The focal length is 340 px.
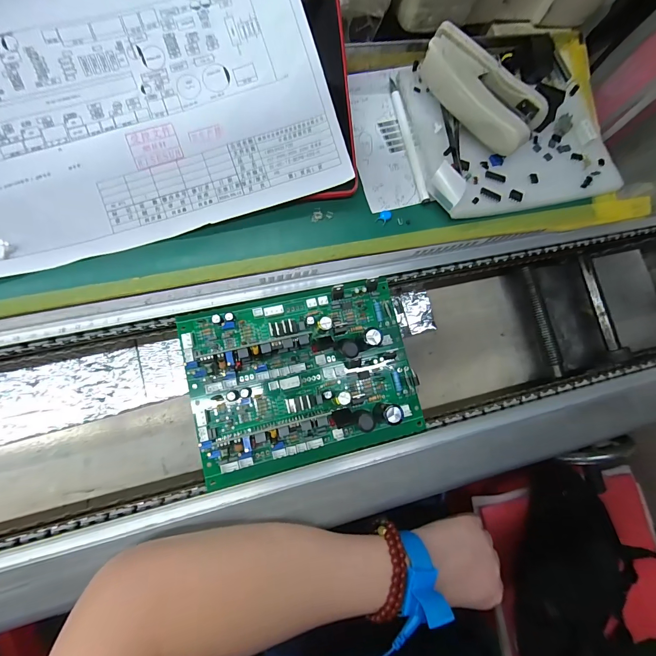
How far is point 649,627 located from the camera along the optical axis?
0.556 m

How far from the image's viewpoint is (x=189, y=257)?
27.0cm

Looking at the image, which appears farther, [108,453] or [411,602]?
[108,453]

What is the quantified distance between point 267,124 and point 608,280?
0.504 metres

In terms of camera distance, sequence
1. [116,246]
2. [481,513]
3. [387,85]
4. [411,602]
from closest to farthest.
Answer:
[411,602] → [116,246] → [387,85] → [481,513]

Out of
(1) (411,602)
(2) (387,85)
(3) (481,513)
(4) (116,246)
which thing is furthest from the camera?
(3) (481,513)

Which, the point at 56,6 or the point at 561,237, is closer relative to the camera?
the point at 56,6

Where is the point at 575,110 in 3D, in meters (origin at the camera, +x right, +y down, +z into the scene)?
(0.239, -0.210, 0.330)

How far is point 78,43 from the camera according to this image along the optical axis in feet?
0.837

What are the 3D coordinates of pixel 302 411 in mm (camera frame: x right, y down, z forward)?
(-21, 67, 277)

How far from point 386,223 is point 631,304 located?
40.5cm

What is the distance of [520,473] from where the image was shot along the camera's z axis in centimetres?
57.9

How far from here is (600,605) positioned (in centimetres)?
51.7

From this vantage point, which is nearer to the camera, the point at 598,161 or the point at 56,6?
the point at 56,6

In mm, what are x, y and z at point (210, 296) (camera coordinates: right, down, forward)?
(-94, -25, 272)

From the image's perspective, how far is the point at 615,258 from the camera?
1.577 feet

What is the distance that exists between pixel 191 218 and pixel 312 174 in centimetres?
10.4

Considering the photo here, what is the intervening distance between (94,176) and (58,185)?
2.7 cm

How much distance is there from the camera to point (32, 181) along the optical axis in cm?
26.1

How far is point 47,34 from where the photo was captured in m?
0.250

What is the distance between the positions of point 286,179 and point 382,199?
0.087m

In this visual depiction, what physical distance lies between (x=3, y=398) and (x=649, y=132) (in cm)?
89.8

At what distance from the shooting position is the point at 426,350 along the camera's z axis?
16.05 inches
